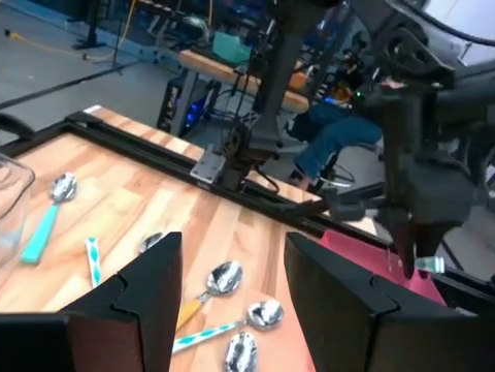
Before grasping the teal handle at (33, 251), should you move the gripper right? (Y/N)
N
Along the gripper's pointing direction, would the teal handle at (33, 251) lie beyond a 40 cm advance? (Y/N)
N
Homework: given the wrist camera view, must the robot's hand move up or down to point directly at the teal handle at (33, 251)? Reply in plain English.
In image space, the end effector points at the teal handle at (33, 251) after moving down.
